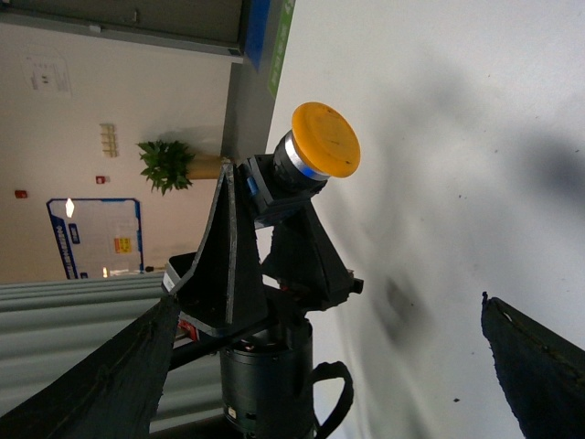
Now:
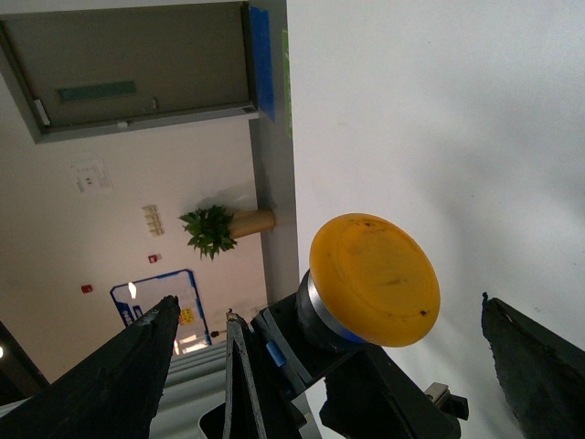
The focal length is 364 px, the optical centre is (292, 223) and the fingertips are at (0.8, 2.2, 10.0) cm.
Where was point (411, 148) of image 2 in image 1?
[372, 101]
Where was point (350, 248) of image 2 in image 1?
[316, 117]
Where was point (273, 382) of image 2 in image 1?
[246, 203]
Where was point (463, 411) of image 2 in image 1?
[359, 286]
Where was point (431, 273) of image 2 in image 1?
[357, 148]
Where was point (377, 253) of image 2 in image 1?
[331, 126]
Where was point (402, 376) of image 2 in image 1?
[325, 235]
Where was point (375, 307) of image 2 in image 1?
[322, 148]
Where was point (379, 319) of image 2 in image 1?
[323, 154]
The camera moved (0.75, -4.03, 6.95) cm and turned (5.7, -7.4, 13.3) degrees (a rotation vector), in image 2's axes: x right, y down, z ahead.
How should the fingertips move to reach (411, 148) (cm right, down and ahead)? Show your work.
Same point in image 1: (372, 101)
Lens distortion: small
Corrected for the turn = (372, 101) rotated by (-5.7, 7.4, -13.3) degrees = (393, 116)
Shift in y = 116 - 148 = -32 px
Pixels from centre = 116 - 223 = -107 px
Depth = (focal length × move down - pixels from centre × move ahead) / shift = (364 × (-4.03) - (-107) × 6.95) / (-32) = (-1466.92 - (-743.65)) / (-32) = -723.27 / (-32) = 22.6 cm
Right of the camera = (x - centre x) × depth / focal length = (411 - 292) × 22.6 / 364 = 7.4 cm
Down from the camera = (y - centre y) × depth / focal length = (148 - 223) × 22.6 / 364 = -4.7 cm
From the fingertips = (right, down, depth) - fingertips = (7.4, -4.7, 22.6) - (0.8, 2.2, 10.0) = (6.6, -6.9, 12.6) cm
Between the fingers? no
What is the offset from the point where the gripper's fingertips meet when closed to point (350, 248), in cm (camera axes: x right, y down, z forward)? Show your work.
Same point in image 1: (316, 117)
Lens distortion: small
Corrected for the turn = (316, 117) rotated by (-5.7, 7.4, -13.3) degrees = (342, 146)
Shift in y = 146 - 248 = -102 px
Pixels from centre = 146 - 223 = -77 px
Depth = (focal length × move down - pixels from centre × move ahead) / shift = (364 × (-4.03) - (-77) × 6.95) / (-102) = (-1466.92 - (-535.15)) / (-102) = -931.77 / (-102) = 9.1 cm
Right of the camera = (x - centre x) × depth / focal length = (350 - 292) × 9.1 / 364 = 1.4 cm
Down from the camera = (y - centre y) × depth / focal length = (248 - 223) × 9.1 / 364 = 0.6 cm
From the fingertips = (right, down, depth) - fingertips = (1.4, 0.6, 9.1) - (0.8, 2.2, 10.0) = (0.6, -1.6, -0.9) cm
Between the fingers? no
